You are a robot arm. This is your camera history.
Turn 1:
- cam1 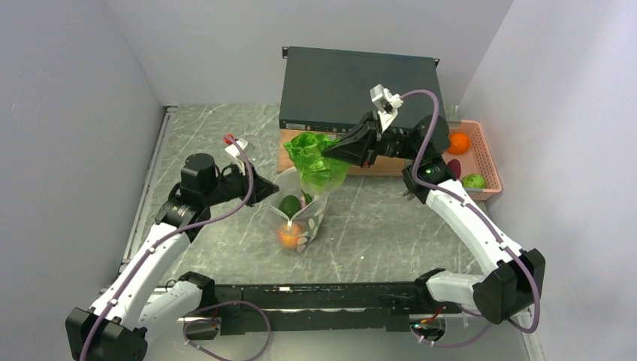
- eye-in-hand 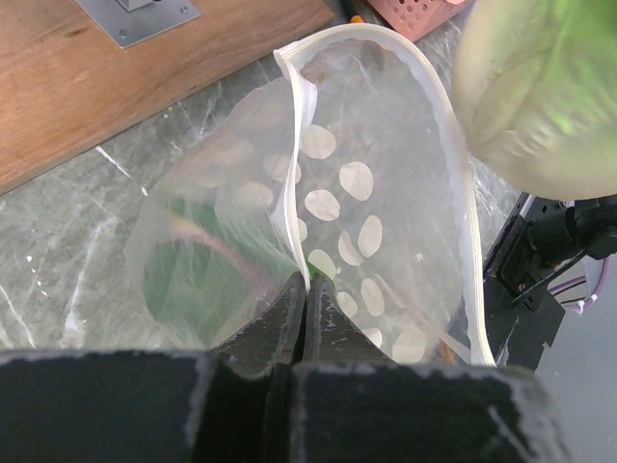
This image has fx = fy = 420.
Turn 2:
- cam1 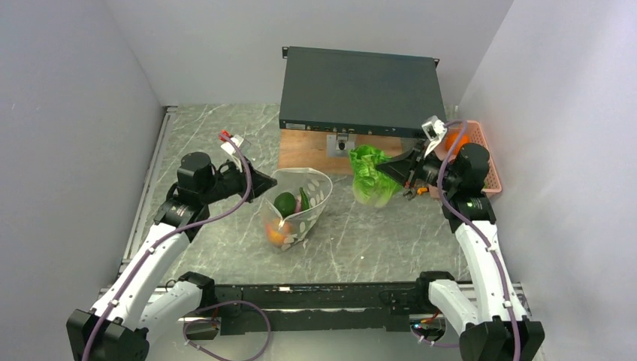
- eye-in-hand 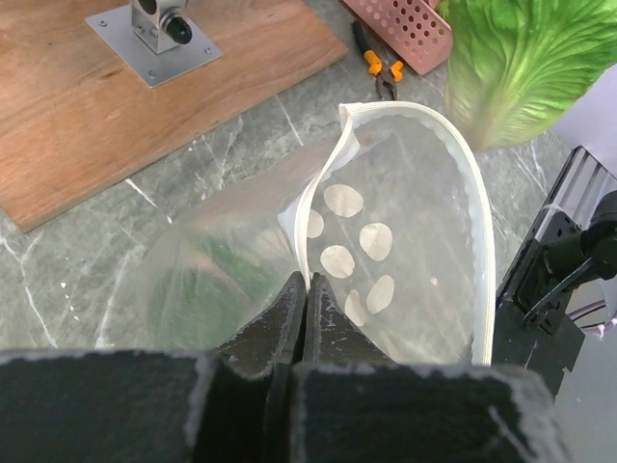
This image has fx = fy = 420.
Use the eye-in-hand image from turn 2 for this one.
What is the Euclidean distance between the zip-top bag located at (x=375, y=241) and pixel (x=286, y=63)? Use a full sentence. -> In the real scene, the zip-top bag located at (x=375, y=241) and pixel (x=286, y=63) are separated by 346mm, point to point.
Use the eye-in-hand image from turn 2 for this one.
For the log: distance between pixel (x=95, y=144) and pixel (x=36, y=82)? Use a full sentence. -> Taking depth into account, pixel (x=95, y=144) and pixel (x=36, y=82) are 80mm apart.
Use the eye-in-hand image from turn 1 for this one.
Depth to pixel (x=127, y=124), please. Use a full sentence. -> Pixel (x=127, y=124) lies at roughly 384mm from the camera.
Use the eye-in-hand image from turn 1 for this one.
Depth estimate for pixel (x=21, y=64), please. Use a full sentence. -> From the lens, pixel (x=21, y=64) is about 360mm away.
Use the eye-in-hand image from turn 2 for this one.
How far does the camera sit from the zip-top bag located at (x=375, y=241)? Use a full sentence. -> By my estimate, the zip-top bag located at (x=375, y=241) is 250mm from the camera.
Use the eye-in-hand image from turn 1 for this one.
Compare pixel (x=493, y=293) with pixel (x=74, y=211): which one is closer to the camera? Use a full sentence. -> Between pixel (x=493, y=293) and pixel (x=74, y=211), the one more in the foreground is pixel (x=74, y=211).
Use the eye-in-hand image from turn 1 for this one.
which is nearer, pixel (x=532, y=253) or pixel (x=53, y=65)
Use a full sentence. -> Of pixel (x=532, y=253) and pixel (x=53, y=65), the shallower in depth is pixel (x=53, y=65).
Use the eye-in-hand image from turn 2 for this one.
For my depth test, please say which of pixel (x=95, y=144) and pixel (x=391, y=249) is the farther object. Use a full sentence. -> Comparing pixel (x=391, y=249) and pixel (x=95, y=144), the more distant object is pixel (x=95, y=144).
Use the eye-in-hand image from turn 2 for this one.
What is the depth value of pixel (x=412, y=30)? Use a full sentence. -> Pixel (x=412, y=30) appears at a camera distance of 567mm.
